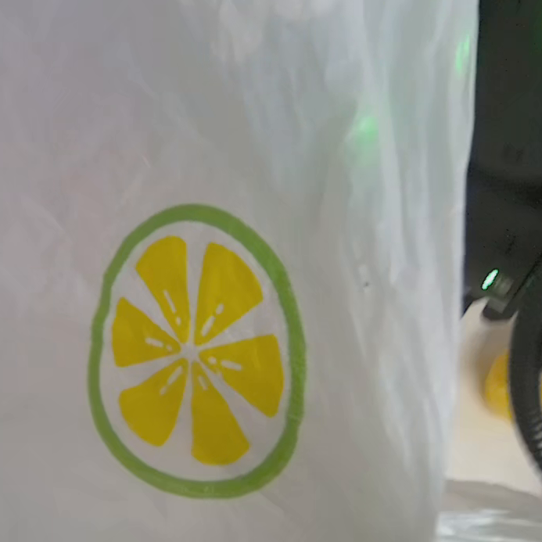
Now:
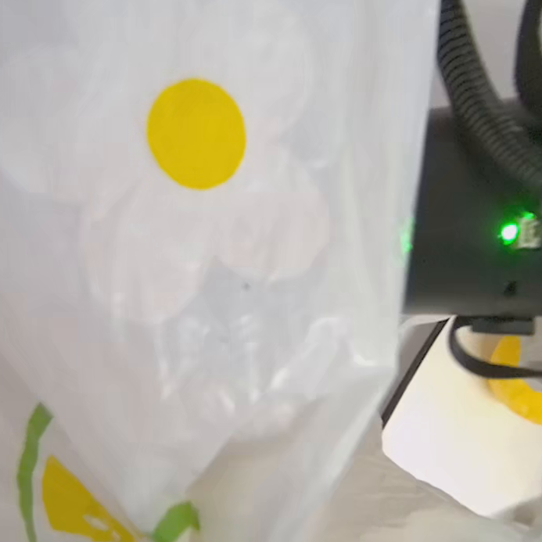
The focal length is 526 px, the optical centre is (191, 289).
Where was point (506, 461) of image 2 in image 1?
[513, 471]
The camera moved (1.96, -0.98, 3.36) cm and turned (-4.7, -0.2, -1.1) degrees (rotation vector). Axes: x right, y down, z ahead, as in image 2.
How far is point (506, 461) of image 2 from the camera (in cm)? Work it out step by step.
Match in image 1: (513, 471)
Lens distortion: small, but non-square pixels can throw off triangulation
Depth ≈ 31.0 cm
